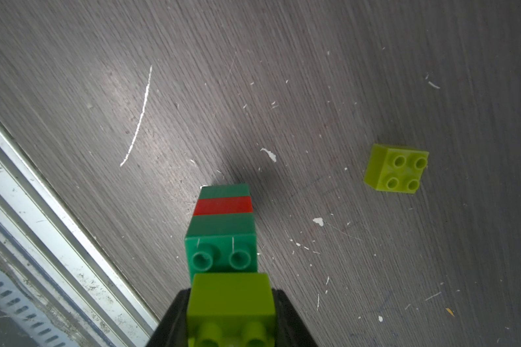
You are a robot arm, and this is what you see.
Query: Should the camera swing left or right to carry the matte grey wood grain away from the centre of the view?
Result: right
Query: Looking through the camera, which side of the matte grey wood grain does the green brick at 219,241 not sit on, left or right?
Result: left
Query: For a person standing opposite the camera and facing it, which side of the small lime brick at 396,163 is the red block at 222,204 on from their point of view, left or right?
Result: right
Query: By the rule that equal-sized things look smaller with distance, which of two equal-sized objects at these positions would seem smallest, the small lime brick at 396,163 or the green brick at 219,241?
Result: the small lime brick
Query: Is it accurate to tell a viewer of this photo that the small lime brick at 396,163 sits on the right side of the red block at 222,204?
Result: yes
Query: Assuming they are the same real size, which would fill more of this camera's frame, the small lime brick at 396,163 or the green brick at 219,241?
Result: the green brick
